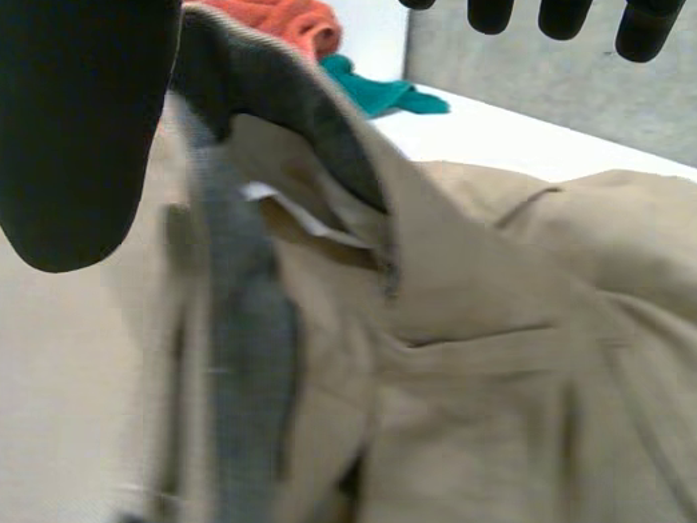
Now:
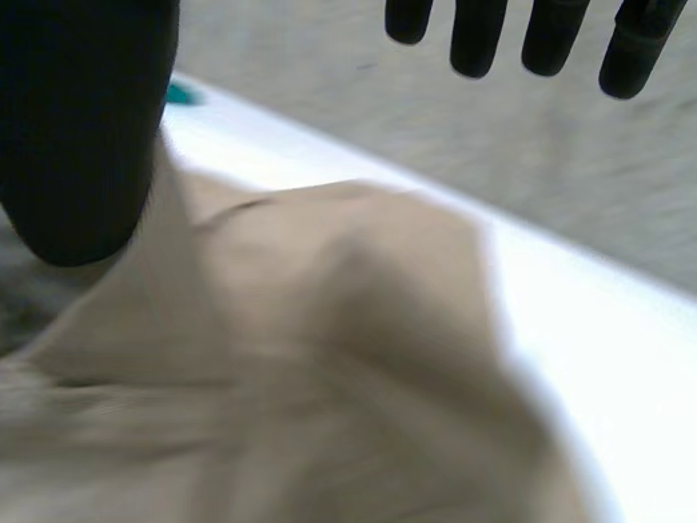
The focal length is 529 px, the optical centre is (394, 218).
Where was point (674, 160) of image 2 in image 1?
out of view
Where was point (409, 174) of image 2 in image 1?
[657, 158]
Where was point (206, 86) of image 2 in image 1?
[447, 93]
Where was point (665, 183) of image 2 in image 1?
out of view
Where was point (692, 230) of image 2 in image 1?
out of view
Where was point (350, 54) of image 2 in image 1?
[587, 45]
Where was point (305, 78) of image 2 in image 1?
[541, 74]
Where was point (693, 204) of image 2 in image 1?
out of view
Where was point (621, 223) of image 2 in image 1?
out of view
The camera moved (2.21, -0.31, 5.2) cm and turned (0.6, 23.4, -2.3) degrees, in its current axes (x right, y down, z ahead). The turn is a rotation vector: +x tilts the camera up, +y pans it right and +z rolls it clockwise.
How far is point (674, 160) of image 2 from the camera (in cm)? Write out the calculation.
In image 1: out of view, so can't triangulate
Depth ≈ 48.7 cm
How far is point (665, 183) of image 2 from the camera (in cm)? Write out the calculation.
In image 1: out of view, so can't triangulate
Depth ≈ 49.4 cm
